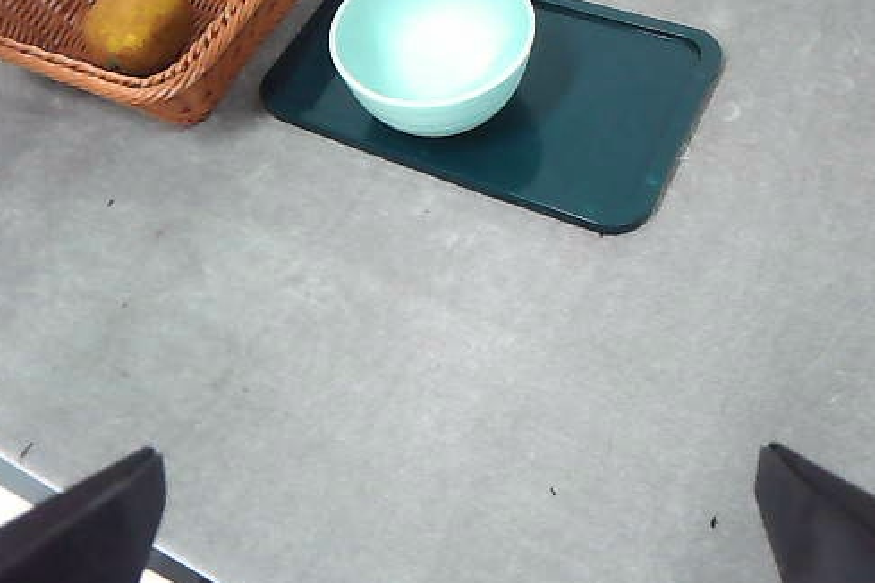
(1) How far must I translate sideways so my jaws align with the mint-teal bowl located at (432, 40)? [cm]
Solution: Just about 1.8 cm left.
(2) From the hand camera, give the mint-teal bowl's vertical offset from the gripper centerline. [cm]
Solution: Approximately 2.7 cm up.
(3) The mint-teal bowl: how far in front of the fingers, along the direction the hand points? [cm]
Solution: Estimated 43.2 cm.
